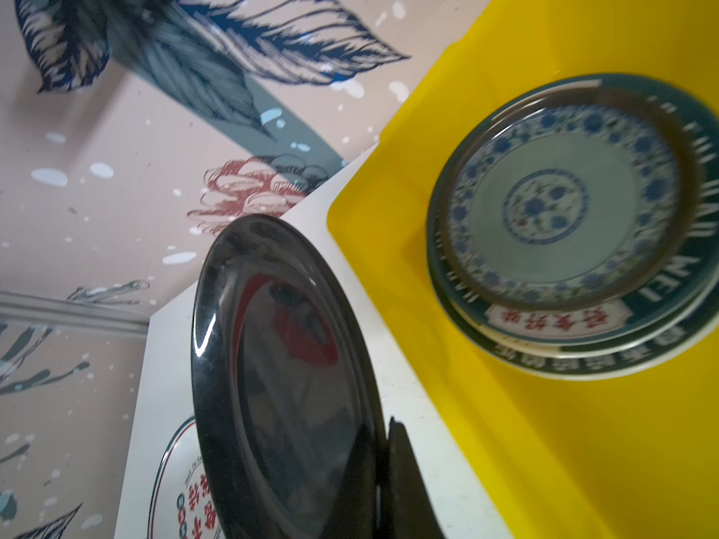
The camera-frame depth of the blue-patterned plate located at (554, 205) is 0.20 metres.
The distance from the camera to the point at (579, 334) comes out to 0.17 metres.
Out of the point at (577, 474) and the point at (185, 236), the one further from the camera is the point at (185, 236).
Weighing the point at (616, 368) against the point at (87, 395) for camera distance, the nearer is the point at (616, 368).
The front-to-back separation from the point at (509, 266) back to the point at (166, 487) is 0.26 metres.
